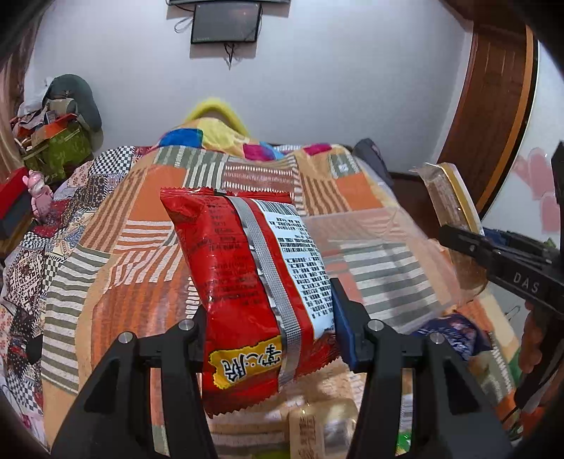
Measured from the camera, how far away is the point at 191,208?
9.1 centimetres

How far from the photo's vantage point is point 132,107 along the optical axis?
102.7 centimetres

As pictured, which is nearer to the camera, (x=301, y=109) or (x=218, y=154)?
(x=218, y=154)

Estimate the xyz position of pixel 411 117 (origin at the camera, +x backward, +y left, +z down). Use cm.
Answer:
(-147.5, -113.5, -97.3)

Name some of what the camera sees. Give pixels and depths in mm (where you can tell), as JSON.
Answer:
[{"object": "red snack bag", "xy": [253, 289], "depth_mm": 85}, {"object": "clear plastic bin", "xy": [381, 261]}]

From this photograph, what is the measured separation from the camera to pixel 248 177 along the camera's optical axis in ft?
1.67

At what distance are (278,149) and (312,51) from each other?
0.91 m

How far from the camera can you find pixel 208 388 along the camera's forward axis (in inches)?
2.41

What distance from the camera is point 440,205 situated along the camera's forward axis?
0.15m

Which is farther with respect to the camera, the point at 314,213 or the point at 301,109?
the point at 301,109

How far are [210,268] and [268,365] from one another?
0.154 feet

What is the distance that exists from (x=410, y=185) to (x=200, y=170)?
2.07 metres

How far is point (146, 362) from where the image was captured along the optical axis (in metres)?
0.06

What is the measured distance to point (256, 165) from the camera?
550 mm

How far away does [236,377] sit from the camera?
0.224 ft

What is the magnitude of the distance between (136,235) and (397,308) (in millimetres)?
477

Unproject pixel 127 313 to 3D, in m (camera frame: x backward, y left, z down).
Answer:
(-0.203, 0.193, 0.106)

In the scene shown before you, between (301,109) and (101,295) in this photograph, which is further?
(301,109)
